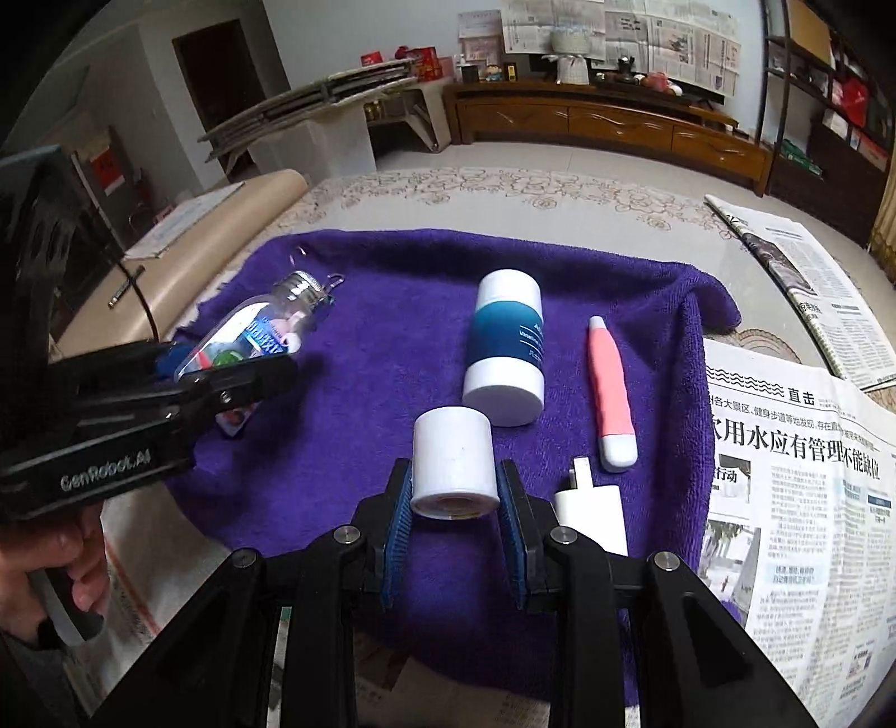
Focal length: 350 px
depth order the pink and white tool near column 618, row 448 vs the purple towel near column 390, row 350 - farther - The purple towel.
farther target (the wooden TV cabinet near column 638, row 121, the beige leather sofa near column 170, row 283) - The wooden TV cabinet.
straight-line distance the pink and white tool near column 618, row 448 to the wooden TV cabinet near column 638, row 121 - 75 inches.
